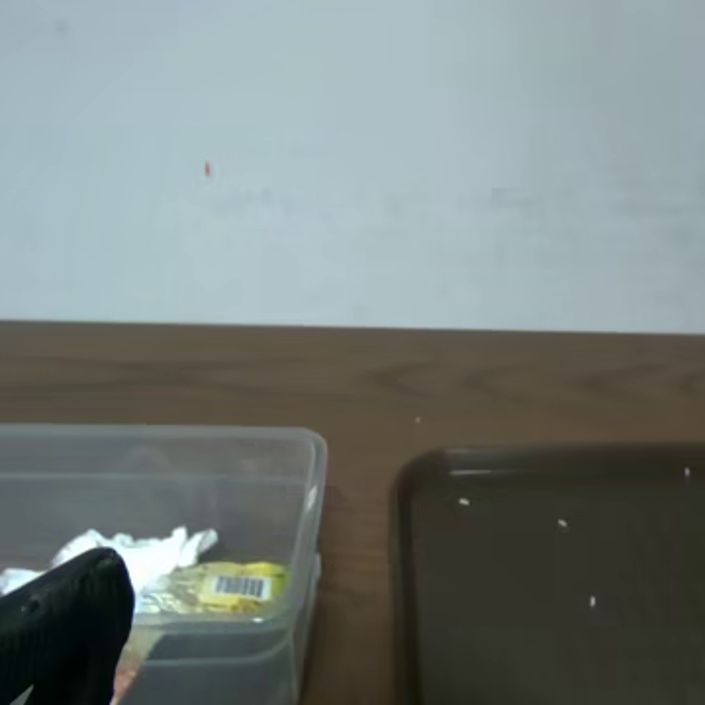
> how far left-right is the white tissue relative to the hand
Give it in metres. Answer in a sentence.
I'd say 0.164 m to the left.
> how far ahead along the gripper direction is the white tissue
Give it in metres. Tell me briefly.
Estimated 0.207 m.
